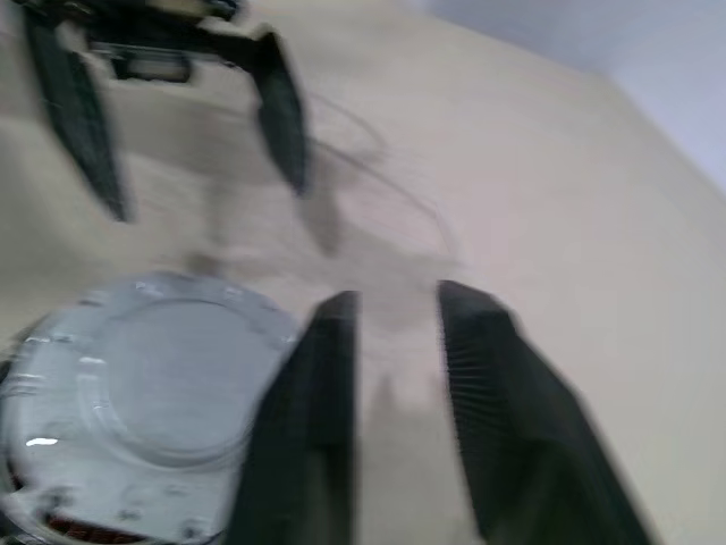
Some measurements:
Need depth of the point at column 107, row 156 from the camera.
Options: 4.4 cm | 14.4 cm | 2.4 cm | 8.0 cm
14.4 cm

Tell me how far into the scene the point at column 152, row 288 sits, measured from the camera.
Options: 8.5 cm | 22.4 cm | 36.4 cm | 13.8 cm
13.8 cm

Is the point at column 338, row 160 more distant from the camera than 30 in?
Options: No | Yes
No

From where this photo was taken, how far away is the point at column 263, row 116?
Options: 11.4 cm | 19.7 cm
19.7 cm

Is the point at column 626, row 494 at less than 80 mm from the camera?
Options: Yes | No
Yes

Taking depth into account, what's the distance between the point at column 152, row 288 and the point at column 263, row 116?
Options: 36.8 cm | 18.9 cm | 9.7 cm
9.7 cm

